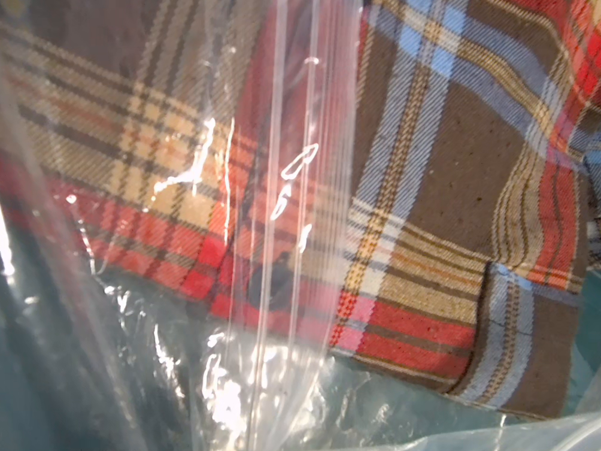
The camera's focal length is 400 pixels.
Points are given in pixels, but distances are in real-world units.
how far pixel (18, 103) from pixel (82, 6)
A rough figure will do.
1 inch
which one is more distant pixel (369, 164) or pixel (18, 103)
pixel (369, 164)
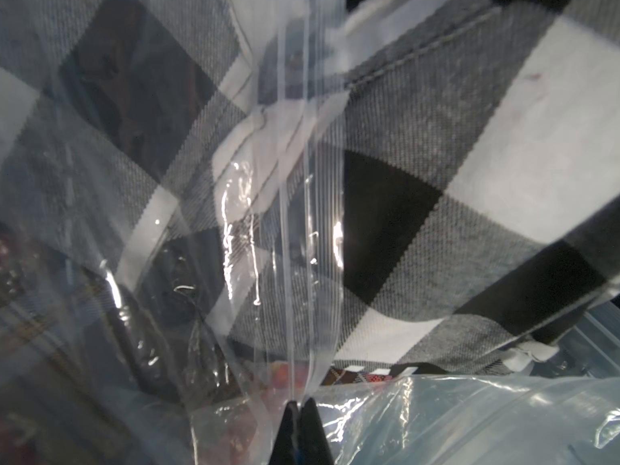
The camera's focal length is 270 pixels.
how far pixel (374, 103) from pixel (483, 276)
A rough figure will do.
3 inches
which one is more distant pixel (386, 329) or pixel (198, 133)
pixel (386, 329)
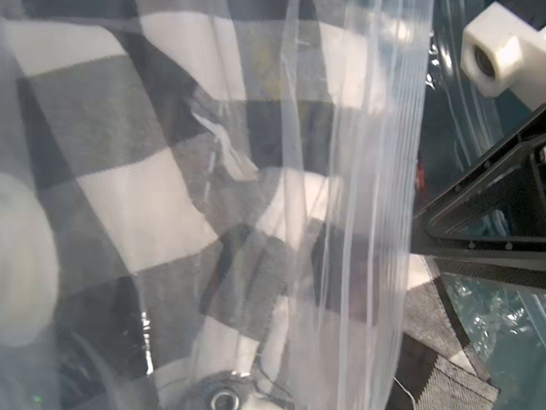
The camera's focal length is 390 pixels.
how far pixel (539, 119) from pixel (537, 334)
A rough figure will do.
6 inches
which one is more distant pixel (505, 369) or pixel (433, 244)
pixel (505, 369)
